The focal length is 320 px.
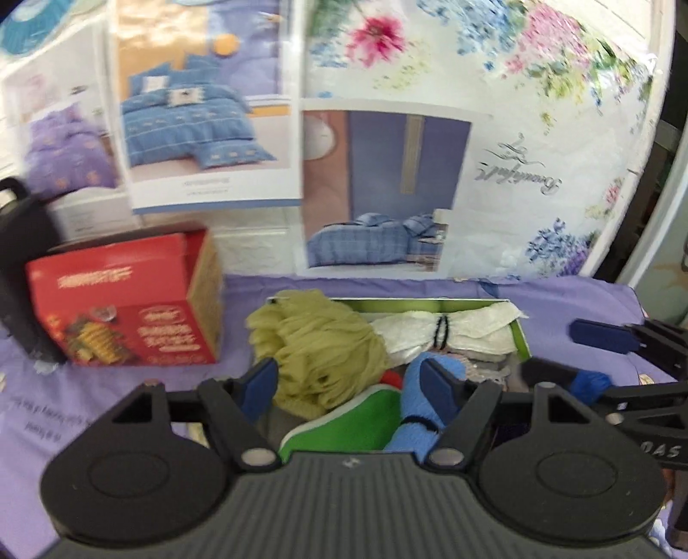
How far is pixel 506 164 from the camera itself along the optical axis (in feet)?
1.072

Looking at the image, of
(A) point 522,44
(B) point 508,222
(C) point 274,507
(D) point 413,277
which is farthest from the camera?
(D) point 413,277

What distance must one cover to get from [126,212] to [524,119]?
48.4 centimetres

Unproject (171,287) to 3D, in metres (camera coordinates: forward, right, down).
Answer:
(0.267, -0.172, 0.002)

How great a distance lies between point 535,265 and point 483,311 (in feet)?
0.582

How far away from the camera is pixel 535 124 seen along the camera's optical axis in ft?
0.947

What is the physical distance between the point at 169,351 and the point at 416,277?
0.333 metres

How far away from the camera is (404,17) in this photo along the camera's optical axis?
8.63 inches

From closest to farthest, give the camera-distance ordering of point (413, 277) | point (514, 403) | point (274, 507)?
point (274, 507) → point (514, 403) → point (413, 277)

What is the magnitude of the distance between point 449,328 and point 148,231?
13.90 inches

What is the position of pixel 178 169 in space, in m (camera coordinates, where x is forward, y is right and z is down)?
(0.287, -0.187, -0.122)

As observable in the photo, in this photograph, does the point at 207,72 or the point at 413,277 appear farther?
the point at 413,277

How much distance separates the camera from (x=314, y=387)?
25.0 centimetres

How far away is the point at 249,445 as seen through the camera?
0.203 feet

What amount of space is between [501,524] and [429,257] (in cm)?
39.1

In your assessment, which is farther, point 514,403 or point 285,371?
point 285,371

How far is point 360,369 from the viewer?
262 millimetres

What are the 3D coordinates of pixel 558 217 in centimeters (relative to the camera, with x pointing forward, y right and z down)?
(38.3, 29.2, -9.7)

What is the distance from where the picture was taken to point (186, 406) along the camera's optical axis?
0.080m

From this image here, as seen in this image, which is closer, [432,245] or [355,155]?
[355,155]

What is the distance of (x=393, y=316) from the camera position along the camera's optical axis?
35.3 centimetres

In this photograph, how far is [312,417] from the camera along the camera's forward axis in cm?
24.5

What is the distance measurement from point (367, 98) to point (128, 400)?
1.006 feet
